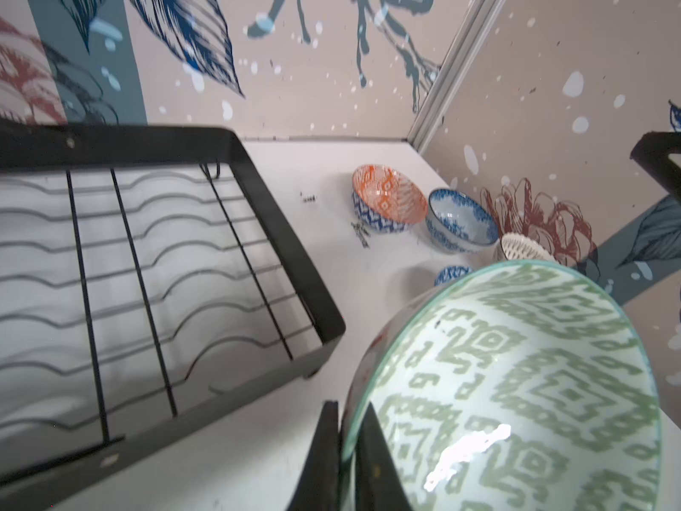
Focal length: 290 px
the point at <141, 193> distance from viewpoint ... 308 mm
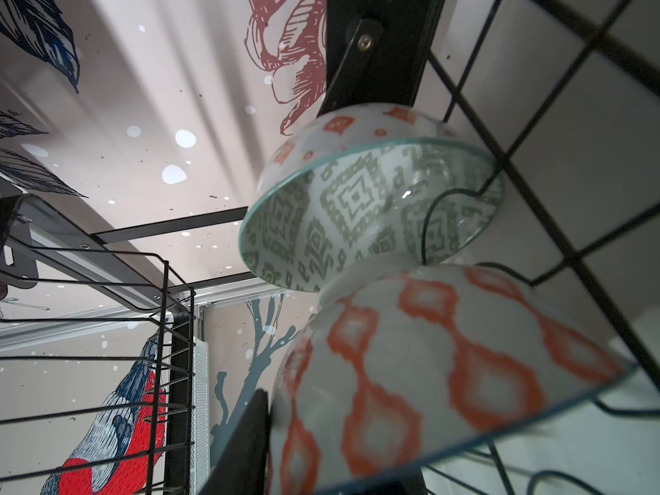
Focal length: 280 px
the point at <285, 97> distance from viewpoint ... 287 mm
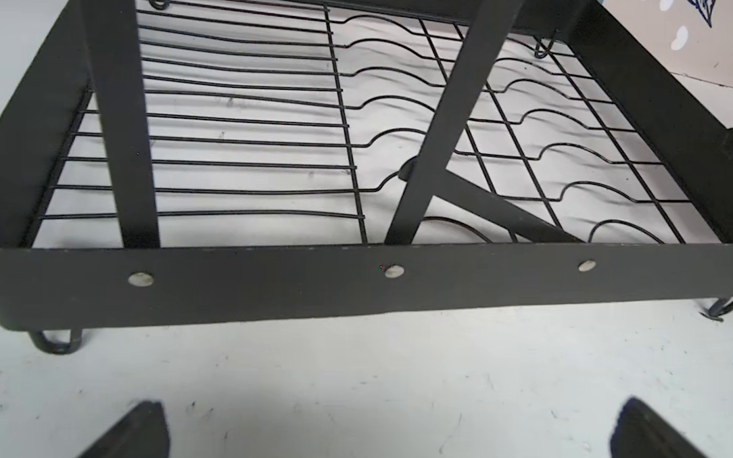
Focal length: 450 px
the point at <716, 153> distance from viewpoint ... 301 mm
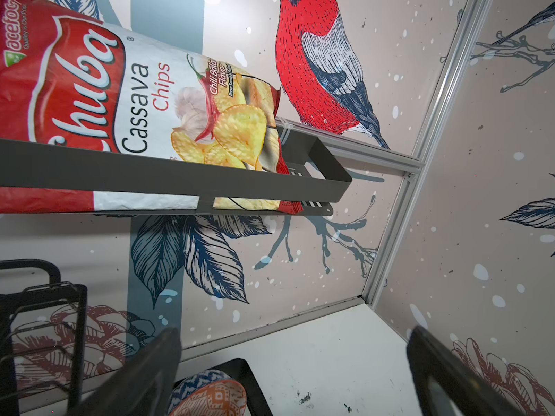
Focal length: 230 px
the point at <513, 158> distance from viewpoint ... 464 mm
